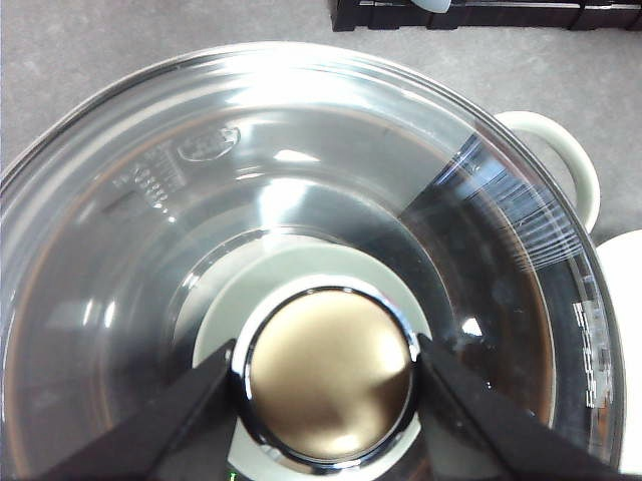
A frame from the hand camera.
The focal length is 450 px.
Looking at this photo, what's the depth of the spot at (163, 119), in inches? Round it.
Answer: 7 in
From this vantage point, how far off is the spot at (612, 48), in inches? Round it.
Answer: 15 in
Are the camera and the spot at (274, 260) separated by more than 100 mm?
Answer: yes
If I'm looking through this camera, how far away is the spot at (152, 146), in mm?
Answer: 179 mm
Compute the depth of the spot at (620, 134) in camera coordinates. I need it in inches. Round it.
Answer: 14 in
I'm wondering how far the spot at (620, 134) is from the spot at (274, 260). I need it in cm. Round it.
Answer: 35 cm
